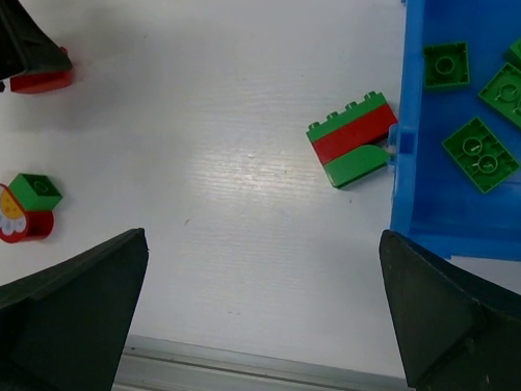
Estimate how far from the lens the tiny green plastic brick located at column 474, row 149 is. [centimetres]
29.4 centimetres
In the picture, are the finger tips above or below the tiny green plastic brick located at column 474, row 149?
below
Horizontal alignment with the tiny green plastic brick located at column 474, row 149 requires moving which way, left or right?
right
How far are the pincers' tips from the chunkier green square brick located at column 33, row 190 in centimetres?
31.1 centimetres
